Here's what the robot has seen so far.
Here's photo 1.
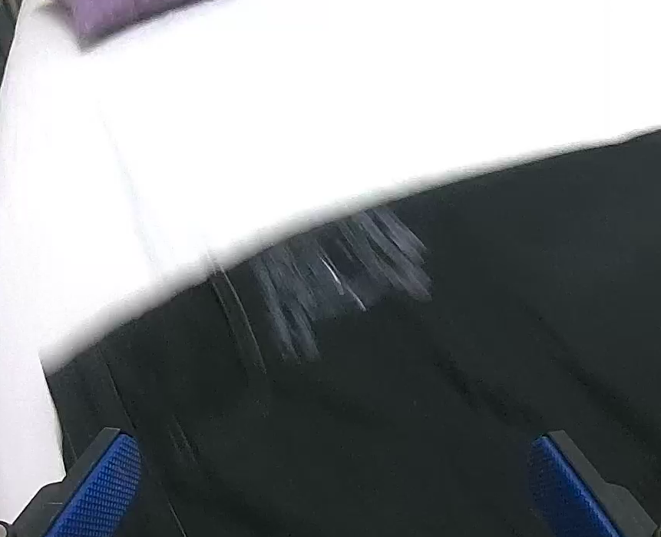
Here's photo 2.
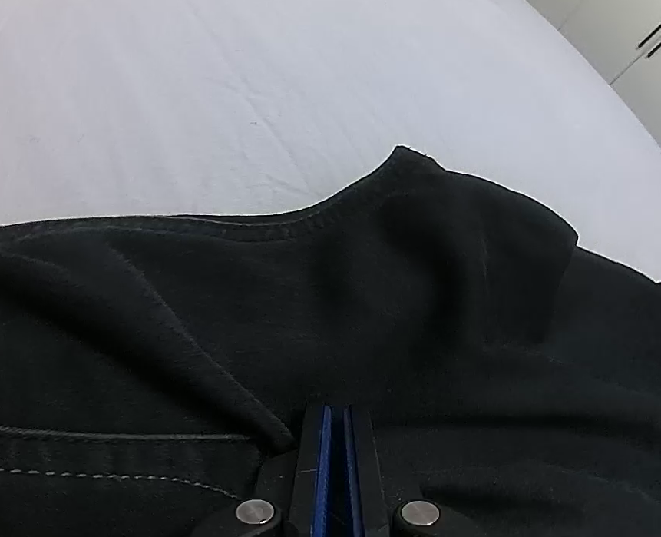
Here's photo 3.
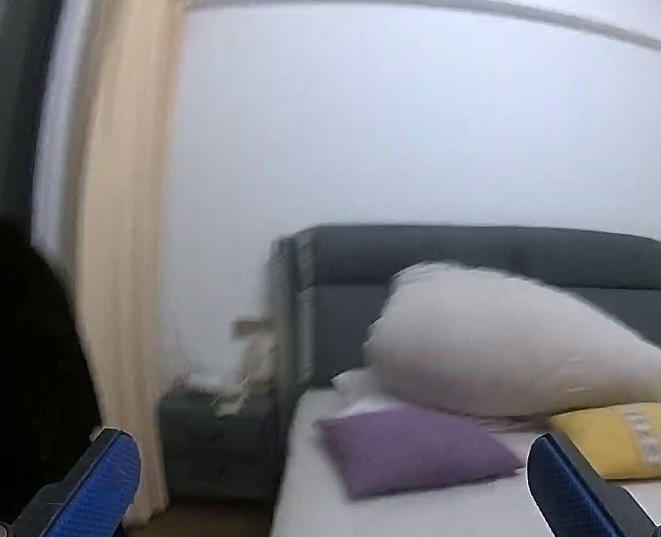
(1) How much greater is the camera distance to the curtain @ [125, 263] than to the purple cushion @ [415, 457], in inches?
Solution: Approx. 31.2 in.
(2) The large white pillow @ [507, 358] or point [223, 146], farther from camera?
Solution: Point [223, 146].
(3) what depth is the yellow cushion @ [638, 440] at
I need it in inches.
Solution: Approx. 35.1 in.
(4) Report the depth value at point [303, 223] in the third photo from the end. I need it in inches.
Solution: Approx. 11.9 in.
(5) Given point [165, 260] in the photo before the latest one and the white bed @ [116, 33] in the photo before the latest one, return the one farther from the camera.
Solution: The white bed @ [116, 33] in the photo before the latest one.
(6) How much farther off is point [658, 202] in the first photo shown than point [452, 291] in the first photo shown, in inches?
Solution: Approx. 2.2 in.
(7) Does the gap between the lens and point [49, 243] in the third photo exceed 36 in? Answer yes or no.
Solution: Yes.
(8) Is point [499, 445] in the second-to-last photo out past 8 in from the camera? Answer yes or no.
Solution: No.
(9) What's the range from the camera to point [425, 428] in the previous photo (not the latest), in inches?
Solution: Approx. 5.7 in.
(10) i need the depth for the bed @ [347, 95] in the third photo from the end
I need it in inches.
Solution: Approx. 15.8 in.
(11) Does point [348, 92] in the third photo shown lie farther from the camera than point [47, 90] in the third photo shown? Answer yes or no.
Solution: Yes.
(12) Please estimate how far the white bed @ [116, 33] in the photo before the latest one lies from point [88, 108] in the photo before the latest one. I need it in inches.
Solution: Approx. 2.3 in.
